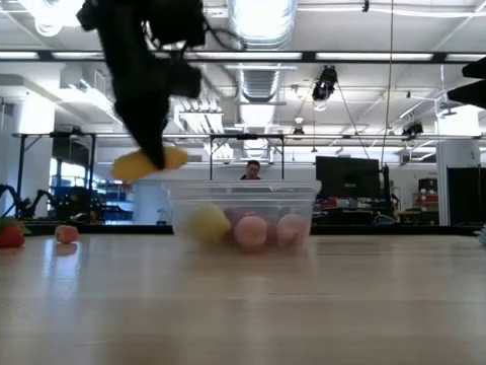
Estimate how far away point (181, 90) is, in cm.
44.9
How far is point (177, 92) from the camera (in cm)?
45.8
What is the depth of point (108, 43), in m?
0.402
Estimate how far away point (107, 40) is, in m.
0.402
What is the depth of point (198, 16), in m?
0.420
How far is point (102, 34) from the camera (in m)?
0.405
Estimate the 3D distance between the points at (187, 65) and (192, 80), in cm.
2.0
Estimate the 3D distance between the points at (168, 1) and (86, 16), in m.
0.102
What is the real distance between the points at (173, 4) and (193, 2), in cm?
2.5
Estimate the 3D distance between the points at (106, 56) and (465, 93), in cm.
44.6
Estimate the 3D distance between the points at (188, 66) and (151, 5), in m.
0.083
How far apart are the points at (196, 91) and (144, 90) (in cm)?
12.0
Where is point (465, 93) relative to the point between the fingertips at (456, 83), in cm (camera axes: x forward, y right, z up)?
1.9, 2.3, -0.7
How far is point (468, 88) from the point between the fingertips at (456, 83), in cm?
3.4
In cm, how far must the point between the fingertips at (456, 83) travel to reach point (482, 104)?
5.2
